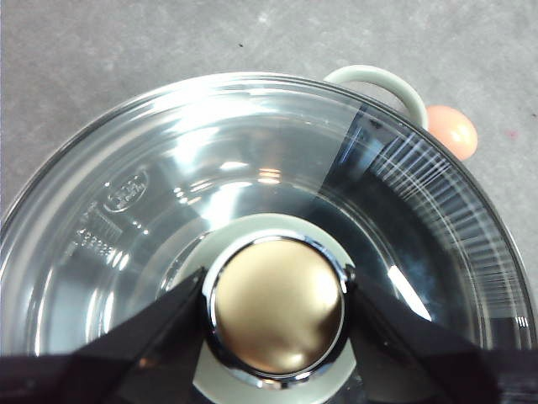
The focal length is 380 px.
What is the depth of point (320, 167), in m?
0.213
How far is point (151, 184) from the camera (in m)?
0.195
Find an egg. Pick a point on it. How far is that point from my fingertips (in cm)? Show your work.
Where the fingertips would meet: pixel (275, 279), depth ≈ 13.3 cm
Egg: pixel (452, 130), depth ≈ 33.0 cm
Forward = object depth - fingertip depth = 33.0 - 13.3 = 19.7 cm
Right of the fingertips ≈ 15.2 cm
Down from the fingertips ≈ -8.8 cm
Total distance = √(forward² + right² + down²) = √(19.7² + 15.2² + (-8.8)²) = 26.4 cm
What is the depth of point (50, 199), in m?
0.170
